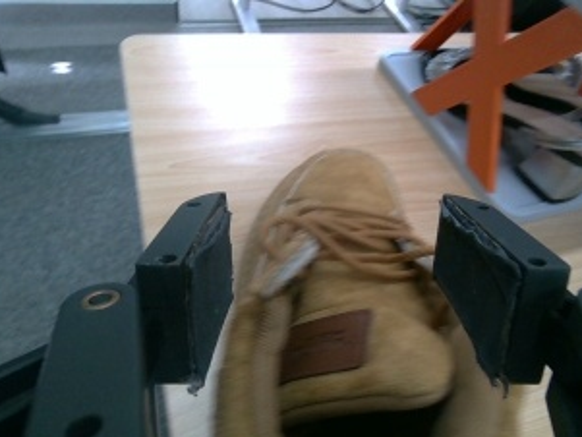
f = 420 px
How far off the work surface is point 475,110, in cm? Its height is 5.7 centimeters.
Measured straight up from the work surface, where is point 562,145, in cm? Its height is 6.3 centimeters.
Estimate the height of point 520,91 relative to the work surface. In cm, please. It's 2.3 centimeters up.
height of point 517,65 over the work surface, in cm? It's 10.7 centimeters up.
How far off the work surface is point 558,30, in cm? It's 14.2 centimeters up.
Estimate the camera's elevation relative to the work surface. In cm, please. It's 25.8 centimeters up.
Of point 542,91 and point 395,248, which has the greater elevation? It's point 395,248.
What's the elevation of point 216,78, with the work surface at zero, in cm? Its height is 0.0 centimeters.
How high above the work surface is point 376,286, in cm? Its height is 9.7 centimeters.
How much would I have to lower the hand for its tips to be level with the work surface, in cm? I'd estimate 17.7 centimeters.
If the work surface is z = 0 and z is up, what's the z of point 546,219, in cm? It's 0.0 centimeters up.
